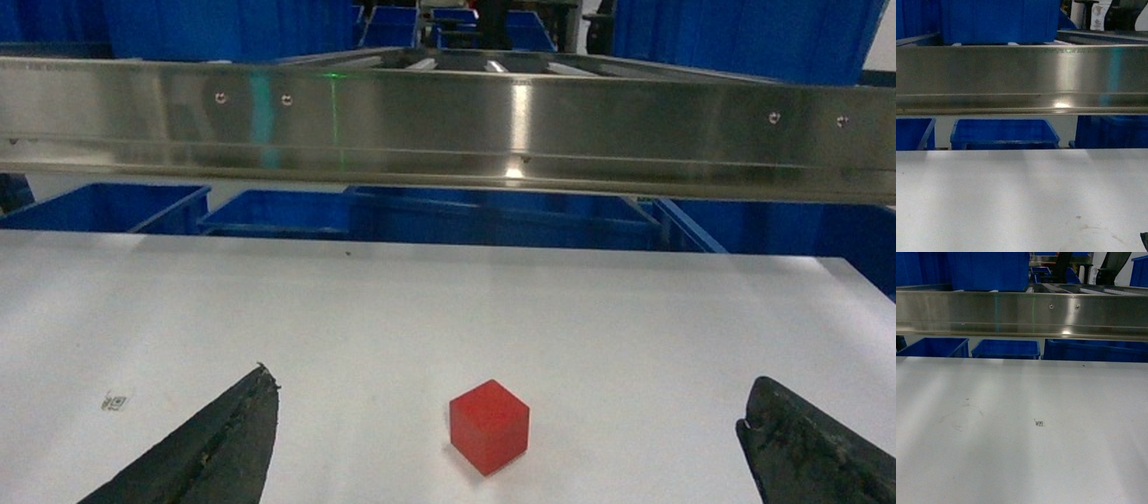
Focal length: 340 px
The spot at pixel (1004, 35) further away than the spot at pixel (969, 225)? yes
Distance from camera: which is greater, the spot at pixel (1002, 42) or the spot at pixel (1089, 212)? The spot at pixel (1002, 42) is more distant.
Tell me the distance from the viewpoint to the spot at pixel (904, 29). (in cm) Depth: 85.3 cm.
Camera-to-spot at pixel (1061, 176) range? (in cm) Estimated at 51.5 cm.
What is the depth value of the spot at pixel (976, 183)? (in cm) Approximately 48.4 cm.
